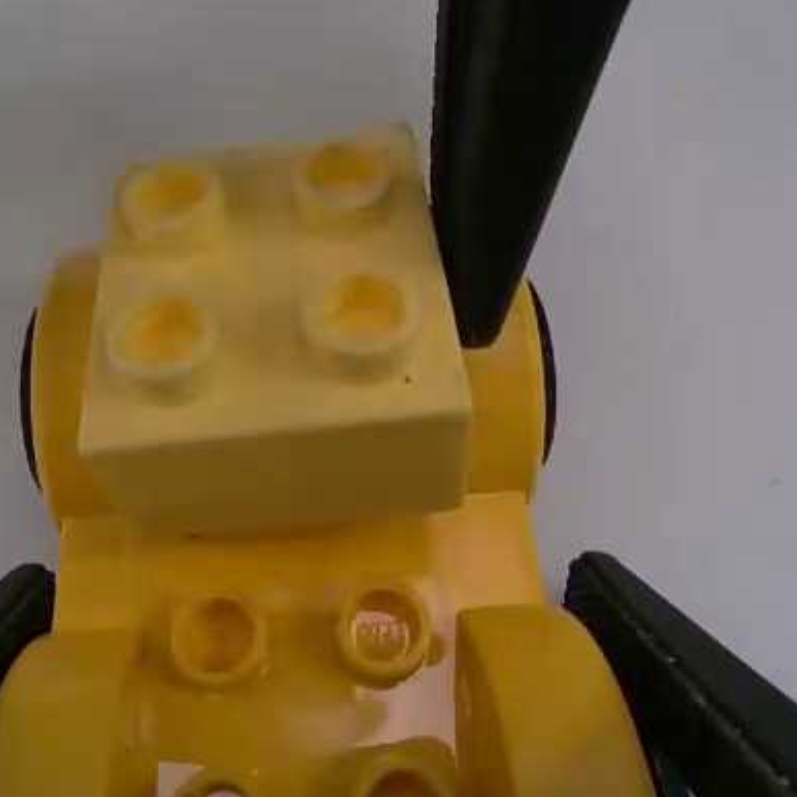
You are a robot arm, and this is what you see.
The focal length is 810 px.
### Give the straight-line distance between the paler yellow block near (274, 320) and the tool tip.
1.7 in away.

